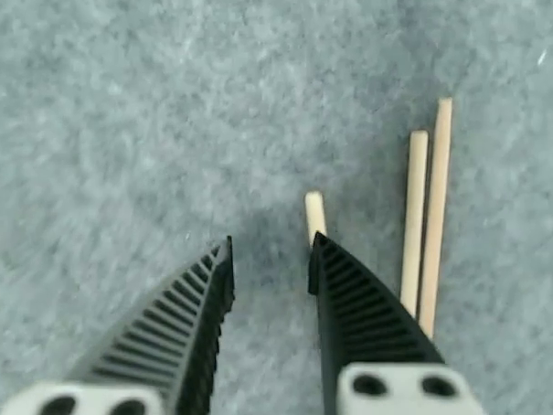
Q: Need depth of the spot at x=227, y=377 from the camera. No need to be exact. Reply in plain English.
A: 154mm from the camera.
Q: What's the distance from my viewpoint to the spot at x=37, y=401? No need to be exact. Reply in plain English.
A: I'd say 70mm.
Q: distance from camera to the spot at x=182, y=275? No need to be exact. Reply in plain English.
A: Roughly 110mm.
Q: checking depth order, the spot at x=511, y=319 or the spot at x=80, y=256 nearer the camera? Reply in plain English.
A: I'd say the spot at x=80, y=256.
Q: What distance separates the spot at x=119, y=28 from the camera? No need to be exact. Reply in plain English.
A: Somewhere near 129mm.
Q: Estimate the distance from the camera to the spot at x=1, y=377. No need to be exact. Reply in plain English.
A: Looks like 139mm.
